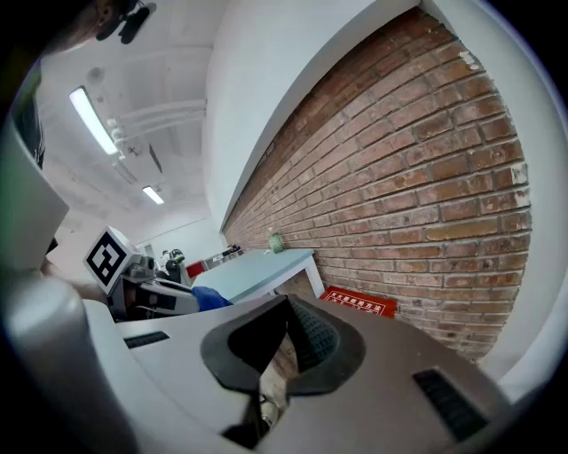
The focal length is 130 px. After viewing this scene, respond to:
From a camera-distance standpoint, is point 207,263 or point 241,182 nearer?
point 241,182

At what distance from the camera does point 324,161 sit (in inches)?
21.62

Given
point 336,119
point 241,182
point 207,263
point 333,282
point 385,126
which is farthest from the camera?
point 207,263

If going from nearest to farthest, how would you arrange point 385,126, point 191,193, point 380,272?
point 385,126
point 380,272
point 191,193

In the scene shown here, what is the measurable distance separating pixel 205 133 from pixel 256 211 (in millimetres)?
1677

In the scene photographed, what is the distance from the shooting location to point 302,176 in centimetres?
68.2

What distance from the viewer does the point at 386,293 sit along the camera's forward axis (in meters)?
0.48

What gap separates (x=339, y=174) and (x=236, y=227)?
80.94 inches

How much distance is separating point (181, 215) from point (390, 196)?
527.4 centimetres

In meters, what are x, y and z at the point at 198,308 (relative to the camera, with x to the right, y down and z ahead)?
(-0.125, 0.115, 0.153)

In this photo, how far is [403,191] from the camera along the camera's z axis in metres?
0.35

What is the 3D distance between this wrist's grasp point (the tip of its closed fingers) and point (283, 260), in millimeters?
717

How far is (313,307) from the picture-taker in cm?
8.5

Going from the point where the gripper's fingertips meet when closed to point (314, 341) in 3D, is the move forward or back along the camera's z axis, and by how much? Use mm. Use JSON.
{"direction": "back", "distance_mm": 36}

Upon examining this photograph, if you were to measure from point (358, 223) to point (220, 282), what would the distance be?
0.89 metres

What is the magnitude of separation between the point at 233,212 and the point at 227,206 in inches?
14.79

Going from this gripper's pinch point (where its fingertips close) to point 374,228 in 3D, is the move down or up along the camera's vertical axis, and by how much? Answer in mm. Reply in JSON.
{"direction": "up", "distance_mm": 47}

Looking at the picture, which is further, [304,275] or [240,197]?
[240,197]

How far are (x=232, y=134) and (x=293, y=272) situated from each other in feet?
3.52

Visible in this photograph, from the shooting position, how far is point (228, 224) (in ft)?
9.20

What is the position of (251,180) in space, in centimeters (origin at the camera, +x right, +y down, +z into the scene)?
(-32.0, -43.0, 118.0)

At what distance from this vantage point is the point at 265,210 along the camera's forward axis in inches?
45.19

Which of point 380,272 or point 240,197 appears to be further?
point 240,197

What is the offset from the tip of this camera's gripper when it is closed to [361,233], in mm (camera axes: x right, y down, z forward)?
(324, -24, 414)

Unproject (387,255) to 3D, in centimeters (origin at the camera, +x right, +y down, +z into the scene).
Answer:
(39.8, 11.4, 44.9)

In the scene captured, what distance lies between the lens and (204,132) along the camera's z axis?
1.71m

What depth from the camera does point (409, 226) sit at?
358 millimetres
